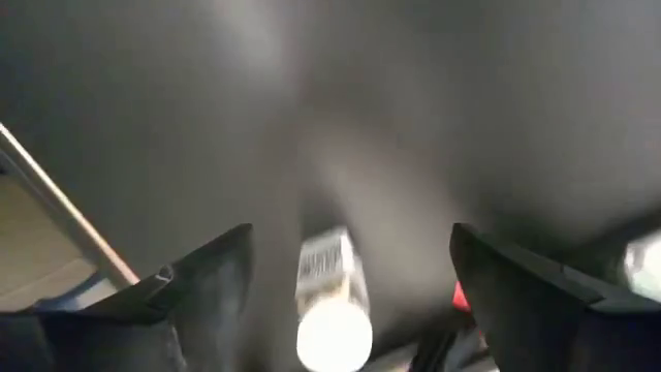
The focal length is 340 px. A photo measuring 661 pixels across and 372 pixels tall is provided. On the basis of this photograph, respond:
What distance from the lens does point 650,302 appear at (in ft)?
0.20

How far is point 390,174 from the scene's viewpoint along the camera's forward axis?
282 millimetres

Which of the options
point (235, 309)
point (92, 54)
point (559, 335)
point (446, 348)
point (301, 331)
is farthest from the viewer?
point (446, 348)

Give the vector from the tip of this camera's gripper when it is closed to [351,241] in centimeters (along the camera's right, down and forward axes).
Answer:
(1.0, 3.1, 18.9)

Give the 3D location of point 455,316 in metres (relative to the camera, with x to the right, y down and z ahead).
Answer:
(0.124, 0.128, 0.324)

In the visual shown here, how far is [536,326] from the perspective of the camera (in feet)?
0.23

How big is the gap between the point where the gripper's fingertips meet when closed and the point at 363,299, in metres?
0.13

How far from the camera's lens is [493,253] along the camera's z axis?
8.5 centimetres

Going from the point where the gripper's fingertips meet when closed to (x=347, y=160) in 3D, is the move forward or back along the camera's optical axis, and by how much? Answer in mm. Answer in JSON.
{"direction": "forward", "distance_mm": 170}

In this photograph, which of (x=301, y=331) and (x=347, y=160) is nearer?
(x=301, y=331)

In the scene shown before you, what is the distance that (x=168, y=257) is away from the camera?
310 mm

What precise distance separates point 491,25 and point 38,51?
344 millimetres

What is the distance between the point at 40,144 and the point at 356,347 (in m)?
0.30

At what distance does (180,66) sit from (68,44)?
8.6 centimetres

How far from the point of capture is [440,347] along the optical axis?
314 millimetres

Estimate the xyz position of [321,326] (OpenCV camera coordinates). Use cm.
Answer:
(-0.4, 8.3, 19.7)

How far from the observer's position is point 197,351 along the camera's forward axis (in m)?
0.07

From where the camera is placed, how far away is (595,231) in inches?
11.63

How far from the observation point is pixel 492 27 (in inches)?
9.72

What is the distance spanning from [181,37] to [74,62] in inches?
3.46

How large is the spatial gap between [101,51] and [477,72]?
0.951 ft

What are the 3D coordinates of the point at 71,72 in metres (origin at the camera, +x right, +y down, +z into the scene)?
(-0.201, -0.088, 0.260)

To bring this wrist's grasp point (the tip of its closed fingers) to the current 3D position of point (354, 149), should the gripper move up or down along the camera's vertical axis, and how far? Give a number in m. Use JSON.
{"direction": "up", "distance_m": 0.048}

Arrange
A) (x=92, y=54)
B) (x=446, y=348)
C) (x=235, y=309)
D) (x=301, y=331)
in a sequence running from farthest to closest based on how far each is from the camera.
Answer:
(x=446, y=348)
(x=92, y=54)
(x=301, y=331)
(x=235, y=309)

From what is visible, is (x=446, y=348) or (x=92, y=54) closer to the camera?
(x=92, y=54)

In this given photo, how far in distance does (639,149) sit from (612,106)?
4.6cm

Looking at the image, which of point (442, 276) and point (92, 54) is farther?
point (442, 276)
